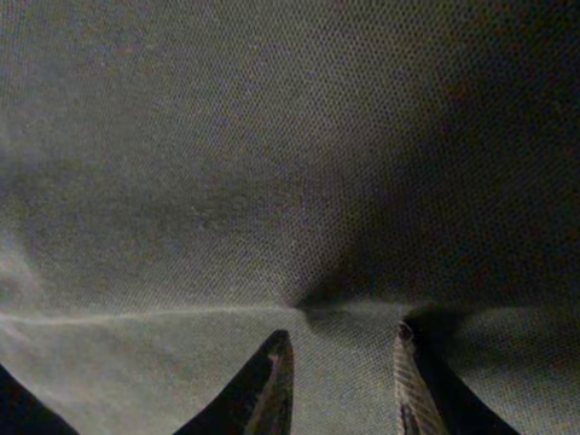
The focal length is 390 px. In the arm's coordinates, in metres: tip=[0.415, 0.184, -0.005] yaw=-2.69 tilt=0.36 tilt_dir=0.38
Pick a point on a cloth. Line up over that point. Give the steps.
Cloth: at (320, 157)
Going straight down, the gripper lands at: (352, 338)
Gap right in the picture: about -0.008 m
Gap up in the picture: about 0.047 m
Picture right, in the arm's axes = (cos(yaw), sin(yaw)) = (cos(-2.69), sin(-2.69)) = (-0.900, -0.436)
Picture up, in the arm's axes = (-sin(yaw), cos(yaw)) = (0.436, -0.900)
Move = gap right * picture right + gap up * picture up = -0.008 * (-0.900, -0.436) + 0.047 * (0.436, -0.900) = (0.028, -0.039) m
Goal = tip + move = (0.415, 0.184) + (0.028, -0.039) = (0.443, 0.145) m
Distance to move = sqrt(0.028^2 + (-0.039)^2) = 0.048 m
Lined up already (within 0.02 m)? 0.048 >= 0.02, so no
